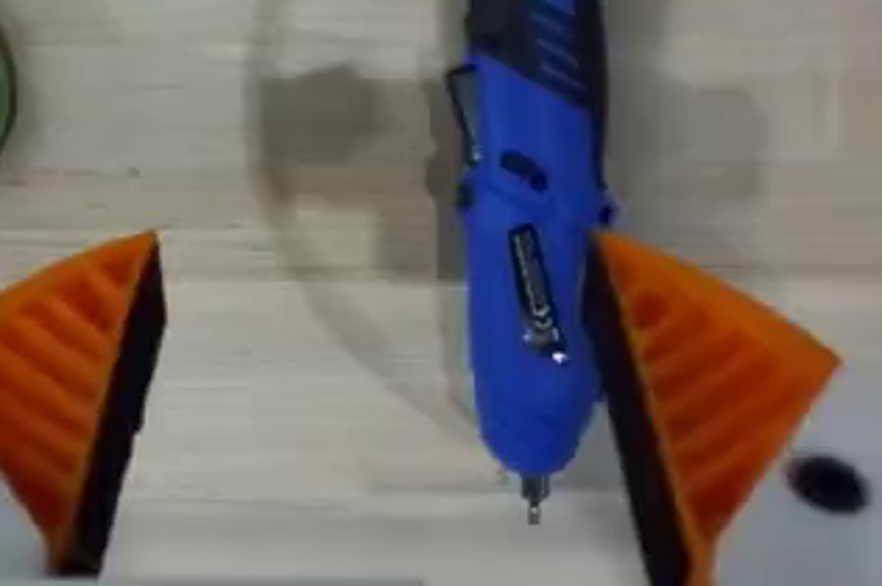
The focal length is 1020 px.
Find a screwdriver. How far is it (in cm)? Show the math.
Location: (523, 140)
Edges: (459, 208), (609, 200)
Span in pixels = √((609 - 459)² + (208 - 200)²) = 150 px
Physical span ≈ 5.1 cm
Distance = focal length × physical span / span in pixels = 1020 × 5.1 / 150 = 34.7 cm
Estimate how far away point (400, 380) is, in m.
0.40
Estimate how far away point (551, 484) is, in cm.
40.9
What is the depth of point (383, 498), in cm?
41.4
